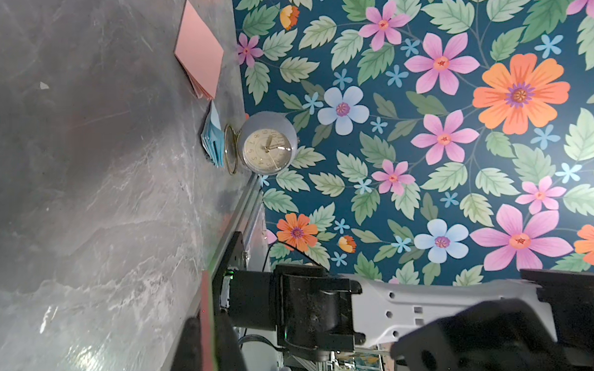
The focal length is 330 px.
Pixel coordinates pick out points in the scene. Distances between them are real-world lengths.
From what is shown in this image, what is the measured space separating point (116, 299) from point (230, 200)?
0.285 metres

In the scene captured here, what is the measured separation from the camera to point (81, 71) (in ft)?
0.554

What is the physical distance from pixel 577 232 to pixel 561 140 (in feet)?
0.532

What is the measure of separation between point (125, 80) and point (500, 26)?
0.597 metres

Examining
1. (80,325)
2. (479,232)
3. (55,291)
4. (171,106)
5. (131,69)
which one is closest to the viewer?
(55,291)

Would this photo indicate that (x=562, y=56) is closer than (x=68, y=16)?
No

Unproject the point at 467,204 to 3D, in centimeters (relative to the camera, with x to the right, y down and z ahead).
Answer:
(29.9, 2.7, 71.2)

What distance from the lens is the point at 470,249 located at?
0.747m

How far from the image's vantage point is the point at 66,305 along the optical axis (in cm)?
16.3

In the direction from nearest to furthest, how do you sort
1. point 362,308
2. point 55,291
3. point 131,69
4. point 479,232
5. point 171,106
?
point 55,291
point 131,69
point 171,106
point 362,308
point 479,232

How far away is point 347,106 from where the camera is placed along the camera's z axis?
2.143 ft

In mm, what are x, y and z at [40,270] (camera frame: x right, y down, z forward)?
(-127, 41, 145)

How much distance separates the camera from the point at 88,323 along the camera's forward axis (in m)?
0.181

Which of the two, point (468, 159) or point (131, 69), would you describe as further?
point (468, 159)

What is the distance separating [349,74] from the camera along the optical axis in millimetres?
629

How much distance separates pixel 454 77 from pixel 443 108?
0.051 meters

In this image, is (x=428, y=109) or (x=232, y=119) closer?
(x=232, y=119)

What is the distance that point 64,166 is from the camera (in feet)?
0.521

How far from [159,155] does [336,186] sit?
1.610 ft

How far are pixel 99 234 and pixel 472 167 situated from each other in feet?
2.143

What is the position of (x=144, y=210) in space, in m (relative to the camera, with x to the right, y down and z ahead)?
(-0.120, 0.020, 0.244)

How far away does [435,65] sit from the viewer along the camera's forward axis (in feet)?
2.030

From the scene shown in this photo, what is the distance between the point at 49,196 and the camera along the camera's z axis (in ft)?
0.488
